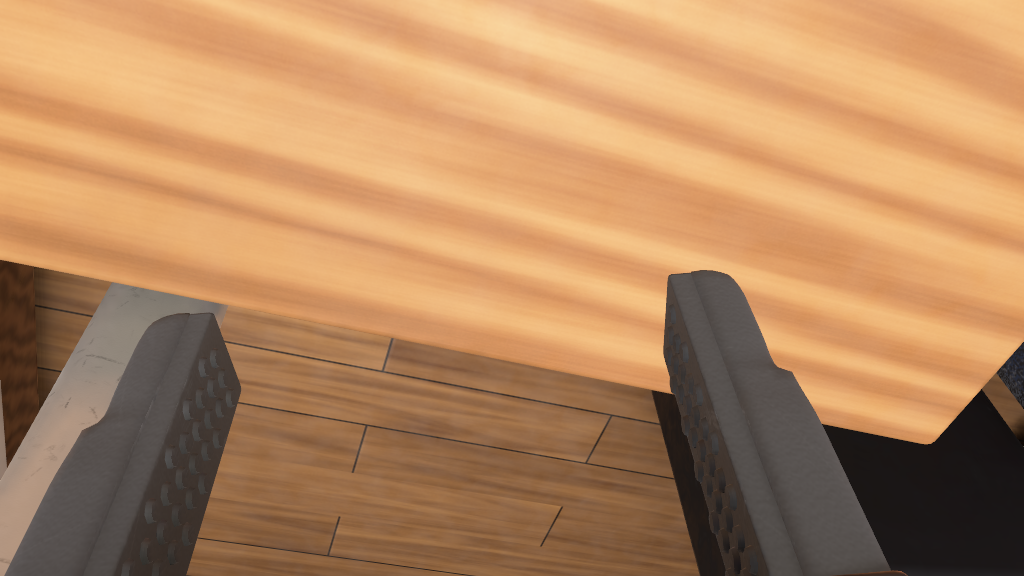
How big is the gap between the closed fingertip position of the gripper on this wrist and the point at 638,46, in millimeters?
378

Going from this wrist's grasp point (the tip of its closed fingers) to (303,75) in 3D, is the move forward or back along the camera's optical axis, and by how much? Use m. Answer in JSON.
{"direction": "forward", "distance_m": 0.339}

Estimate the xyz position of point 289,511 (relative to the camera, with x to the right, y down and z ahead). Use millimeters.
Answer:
(-422, 424, 1555)

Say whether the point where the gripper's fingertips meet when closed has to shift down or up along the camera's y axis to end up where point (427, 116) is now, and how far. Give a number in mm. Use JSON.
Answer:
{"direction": "up", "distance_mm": 109}

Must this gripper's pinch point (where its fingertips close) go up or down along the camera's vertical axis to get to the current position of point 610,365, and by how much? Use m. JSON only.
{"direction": "down", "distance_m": 0.051}

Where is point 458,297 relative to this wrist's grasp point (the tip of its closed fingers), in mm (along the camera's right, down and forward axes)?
(-27, 0, 442)

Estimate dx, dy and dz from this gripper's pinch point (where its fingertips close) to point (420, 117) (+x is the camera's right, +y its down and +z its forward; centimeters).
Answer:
(-4.4, -10.9, 35.9)

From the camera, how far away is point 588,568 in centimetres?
171.6

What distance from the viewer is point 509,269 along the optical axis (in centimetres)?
55.9

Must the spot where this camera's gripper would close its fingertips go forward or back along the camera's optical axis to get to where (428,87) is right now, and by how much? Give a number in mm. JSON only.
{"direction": "forward", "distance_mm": 348}

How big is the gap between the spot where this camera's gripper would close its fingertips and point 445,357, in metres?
1.219

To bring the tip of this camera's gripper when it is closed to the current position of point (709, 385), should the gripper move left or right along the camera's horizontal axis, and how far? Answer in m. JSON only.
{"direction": "right", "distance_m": 0.036}

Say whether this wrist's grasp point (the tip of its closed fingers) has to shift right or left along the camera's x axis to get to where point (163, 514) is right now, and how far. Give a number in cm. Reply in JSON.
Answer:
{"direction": "left", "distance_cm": 3.3}

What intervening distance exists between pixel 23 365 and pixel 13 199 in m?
0.761

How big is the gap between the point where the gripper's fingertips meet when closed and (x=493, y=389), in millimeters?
1270

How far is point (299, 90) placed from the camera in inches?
18.68

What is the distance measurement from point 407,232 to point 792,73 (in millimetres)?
256

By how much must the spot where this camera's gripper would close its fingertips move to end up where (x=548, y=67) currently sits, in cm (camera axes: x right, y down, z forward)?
(3.1, -13.4, 34.4)

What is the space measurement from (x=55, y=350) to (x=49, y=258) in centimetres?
86.9

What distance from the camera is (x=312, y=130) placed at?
1.608ft
